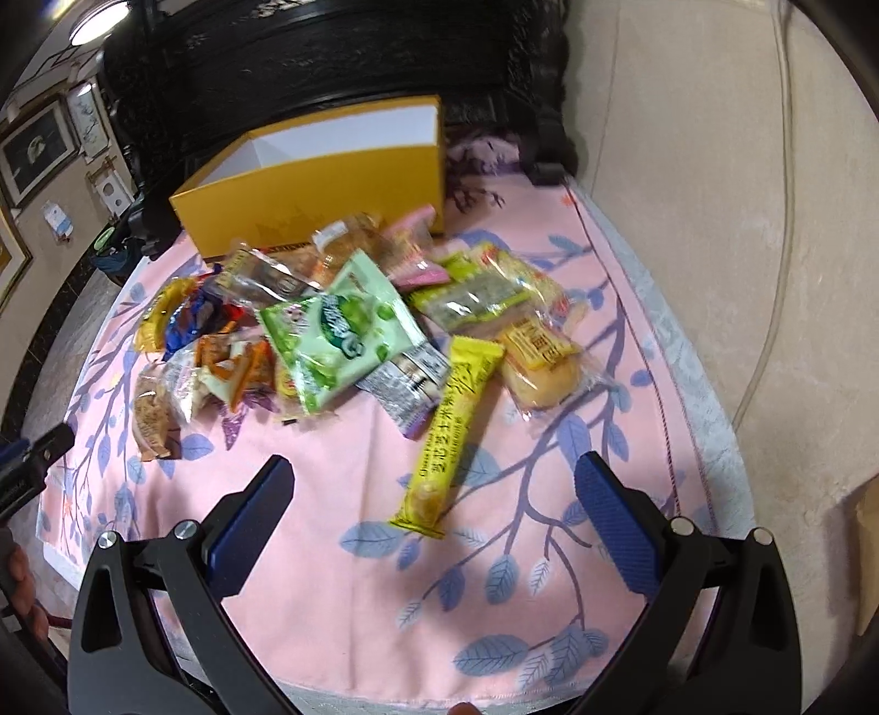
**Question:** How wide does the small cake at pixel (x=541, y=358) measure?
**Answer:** about 56 mm

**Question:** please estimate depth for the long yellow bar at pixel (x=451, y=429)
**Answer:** about 201 mm

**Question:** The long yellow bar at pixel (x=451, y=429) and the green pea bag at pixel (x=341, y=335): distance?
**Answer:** about 105 mm

